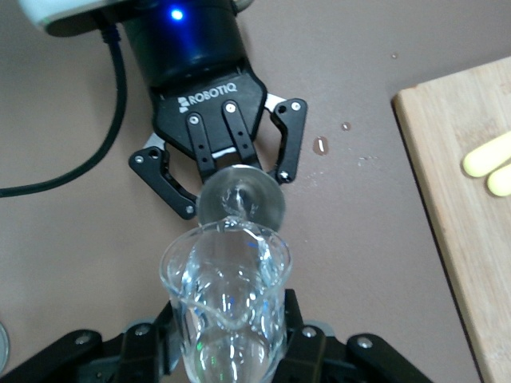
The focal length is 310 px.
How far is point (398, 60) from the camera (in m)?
0.29
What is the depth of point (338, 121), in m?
0.29
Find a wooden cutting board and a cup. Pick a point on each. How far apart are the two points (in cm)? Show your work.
Wooden cutting board: pixel (449, 115), depth ≈ 26.6 cm
Cup: pixel (224, 271), depth ≈ 13.3 cm
Offset across the image ≈ 20.8 cm
Depth offset = 26.6 - 13.3 = 13.3 cm
Total distance = sqrt(offset across the image^2 + depth offset^2) = sqrt(20.8^2 + 13.3^2) = 24.7 cm
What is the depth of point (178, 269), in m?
0.13
